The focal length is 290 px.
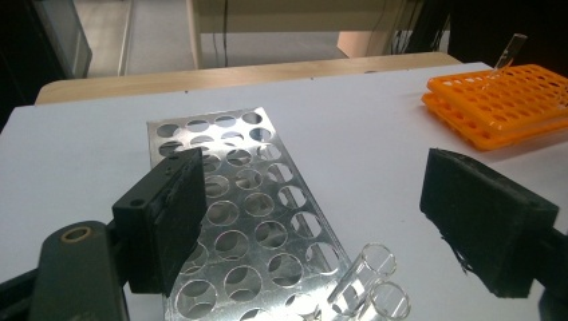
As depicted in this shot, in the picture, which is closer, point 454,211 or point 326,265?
point 454,211

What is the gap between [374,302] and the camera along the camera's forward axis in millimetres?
111

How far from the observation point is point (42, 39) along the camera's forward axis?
1115 millimetres

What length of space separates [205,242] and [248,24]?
1.48m

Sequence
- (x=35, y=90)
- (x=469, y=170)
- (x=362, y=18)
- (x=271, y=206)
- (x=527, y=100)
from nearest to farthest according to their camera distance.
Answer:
(x=469, y=170) → (x=271, y=206) → (x=527, y=100) → (x=35, y=90) → (x=362, y=18)

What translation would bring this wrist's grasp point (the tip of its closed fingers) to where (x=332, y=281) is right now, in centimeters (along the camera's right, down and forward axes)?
(1.7, 6.3, 4.4)

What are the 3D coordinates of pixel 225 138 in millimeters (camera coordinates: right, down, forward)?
(-46, -18, 232)

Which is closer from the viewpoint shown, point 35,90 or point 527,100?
point 527,100

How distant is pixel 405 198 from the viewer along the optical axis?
304mm

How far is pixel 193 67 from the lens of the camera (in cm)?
186.7

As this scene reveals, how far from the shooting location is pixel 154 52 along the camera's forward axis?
6.528ft

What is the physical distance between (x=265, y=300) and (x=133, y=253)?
95 millimetres

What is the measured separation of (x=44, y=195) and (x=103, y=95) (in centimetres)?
20.6

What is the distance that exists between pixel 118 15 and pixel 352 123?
282.7 cm

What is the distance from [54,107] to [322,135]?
33.7 cm

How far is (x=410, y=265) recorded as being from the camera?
248 millimetres

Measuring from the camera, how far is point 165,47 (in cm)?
206.3

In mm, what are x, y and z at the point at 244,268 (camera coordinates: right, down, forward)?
(-21, 58, 156)

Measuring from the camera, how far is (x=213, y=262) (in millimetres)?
156

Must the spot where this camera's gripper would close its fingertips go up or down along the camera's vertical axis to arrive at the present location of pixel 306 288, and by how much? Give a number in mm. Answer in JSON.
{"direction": "down", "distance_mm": 65}

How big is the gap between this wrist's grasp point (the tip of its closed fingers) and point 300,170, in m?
0.21

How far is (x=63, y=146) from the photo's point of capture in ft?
1.03

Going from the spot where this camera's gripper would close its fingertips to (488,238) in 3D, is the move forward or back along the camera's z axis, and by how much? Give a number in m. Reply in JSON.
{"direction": "back", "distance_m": 0.039}

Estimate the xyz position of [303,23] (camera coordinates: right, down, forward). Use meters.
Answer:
(0.103, -0.719, 1.515)

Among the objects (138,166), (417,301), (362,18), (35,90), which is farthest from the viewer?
(362,18)

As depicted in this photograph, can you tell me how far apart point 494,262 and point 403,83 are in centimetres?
48.3

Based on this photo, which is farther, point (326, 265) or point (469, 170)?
point (326, 265)
